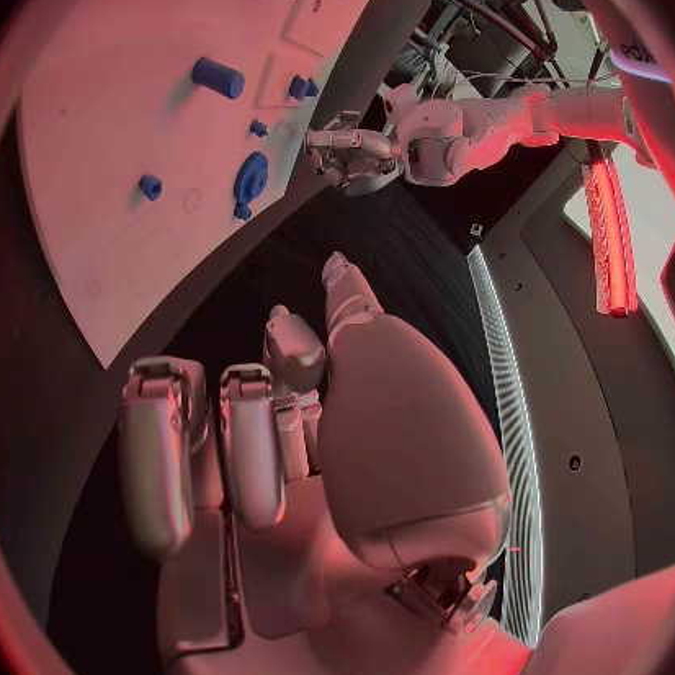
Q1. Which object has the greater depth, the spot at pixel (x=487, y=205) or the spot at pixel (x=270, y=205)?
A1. The spot at pixel (x=487, y=205).

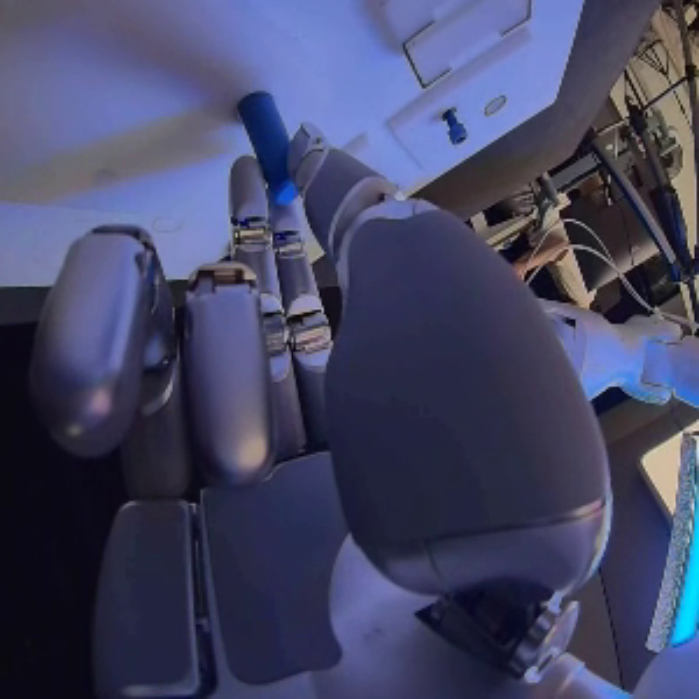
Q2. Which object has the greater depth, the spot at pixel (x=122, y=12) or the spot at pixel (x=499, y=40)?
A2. The spot at pixel (x=499, y=40).

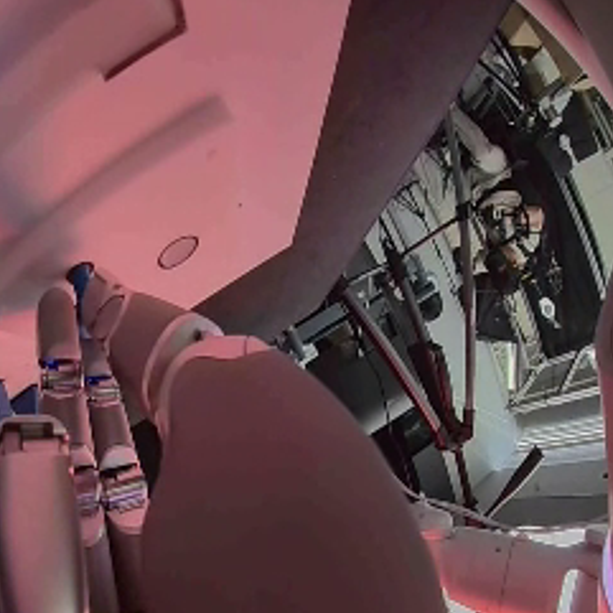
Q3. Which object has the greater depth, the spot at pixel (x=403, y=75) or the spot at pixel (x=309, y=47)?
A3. The spot at pixel (x=403, y=75).

